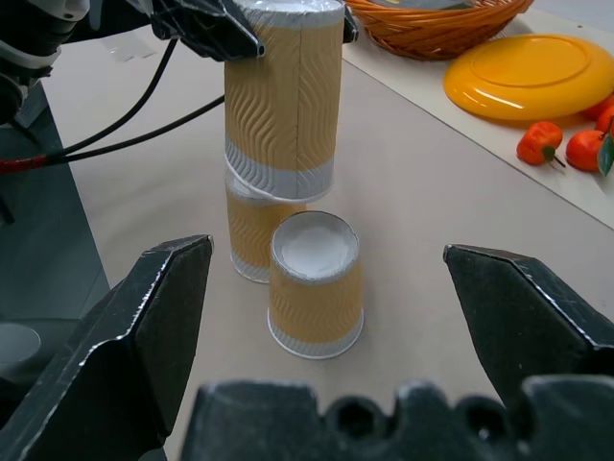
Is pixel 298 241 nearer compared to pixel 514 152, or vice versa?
pixel 298 241

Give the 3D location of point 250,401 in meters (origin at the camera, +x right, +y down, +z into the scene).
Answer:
(-0.006, 0.022, 0.047)

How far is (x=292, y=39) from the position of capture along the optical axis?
15.6 centimetres

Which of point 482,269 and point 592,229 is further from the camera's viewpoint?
point 592,229

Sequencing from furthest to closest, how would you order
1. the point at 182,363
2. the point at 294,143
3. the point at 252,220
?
1. the point at 252,220
2. the point at 294,143
3. the point at 182,363

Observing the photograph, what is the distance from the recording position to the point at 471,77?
46.4 centimetres

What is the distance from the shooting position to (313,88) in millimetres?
169

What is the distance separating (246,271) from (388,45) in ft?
1.434

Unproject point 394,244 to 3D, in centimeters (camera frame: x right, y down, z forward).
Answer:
(7.9, 1.3, 32.7)

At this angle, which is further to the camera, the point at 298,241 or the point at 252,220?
the point at 252,220

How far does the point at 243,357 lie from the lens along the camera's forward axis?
0.857 ft

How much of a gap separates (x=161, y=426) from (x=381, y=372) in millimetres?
212

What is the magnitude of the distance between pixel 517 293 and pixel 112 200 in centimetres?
37.2

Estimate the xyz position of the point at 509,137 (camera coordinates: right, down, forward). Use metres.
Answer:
(0.233, -0.102, 0.423)

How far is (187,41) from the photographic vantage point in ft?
0.585

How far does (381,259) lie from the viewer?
0.316 metres

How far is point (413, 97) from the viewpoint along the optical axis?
48.8 centimetres

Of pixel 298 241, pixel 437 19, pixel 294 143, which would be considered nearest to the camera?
pixel 294 143

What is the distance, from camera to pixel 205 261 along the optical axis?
9.5 cm

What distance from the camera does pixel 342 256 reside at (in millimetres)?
217

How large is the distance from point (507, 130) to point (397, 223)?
0.205 m

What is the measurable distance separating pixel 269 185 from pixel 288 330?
103 millimetres
